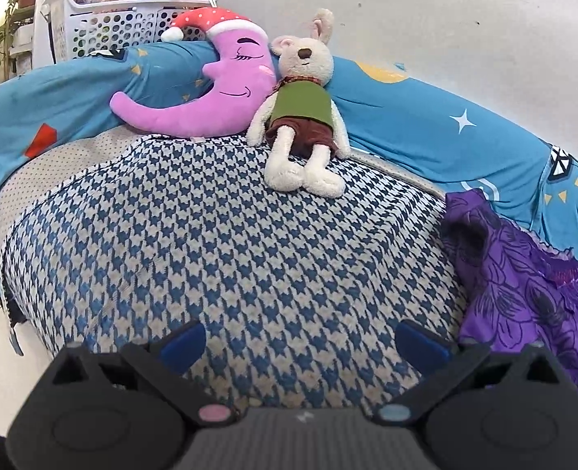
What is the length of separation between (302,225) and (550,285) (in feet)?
1.032

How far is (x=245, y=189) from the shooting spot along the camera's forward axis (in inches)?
15.63

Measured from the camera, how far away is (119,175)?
367 millimetres

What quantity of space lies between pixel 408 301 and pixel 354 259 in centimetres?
7.4

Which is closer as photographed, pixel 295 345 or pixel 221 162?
pixel 295 345

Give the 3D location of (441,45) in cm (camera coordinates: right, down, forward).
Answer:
(30.5, -39.7, 48.0)

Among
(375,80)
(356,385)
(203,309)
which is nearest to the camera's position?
(356,385)

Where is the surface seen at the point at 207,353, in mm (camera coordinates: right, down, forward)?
(-62, 88, 211)

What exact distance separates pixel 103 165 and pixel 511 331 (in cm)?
53.0

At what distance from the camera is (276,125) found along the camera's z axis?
0.446m

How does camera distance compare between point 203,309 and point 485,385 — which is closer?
point 485,385

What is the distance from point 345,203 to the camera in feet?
1.338

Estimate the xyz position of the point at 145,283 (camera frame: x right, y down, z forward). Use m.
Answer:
(-0.129, 0.042, 0.249)

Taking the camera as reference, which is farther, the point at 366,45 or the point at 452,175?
the point at 366,45

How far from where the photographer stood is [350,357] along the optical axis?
0.737 feet

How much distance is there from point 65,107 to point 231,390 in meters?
0.453

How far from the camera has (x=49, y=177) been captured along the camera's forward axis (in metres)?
0.322

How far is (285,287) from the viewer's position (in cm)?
27.8

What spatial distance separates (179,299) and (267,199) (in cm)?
18.9

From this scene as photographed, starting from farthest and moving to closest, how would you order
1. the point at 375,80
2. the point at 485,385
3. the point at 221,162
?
the point at 375,80, the point at 221,162, the point at 485,385

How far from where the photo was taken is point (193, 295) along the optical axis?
250mm

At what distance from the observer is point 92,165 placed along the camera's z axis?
366 millimetres

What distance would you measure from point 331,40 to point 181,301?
2.139 feet
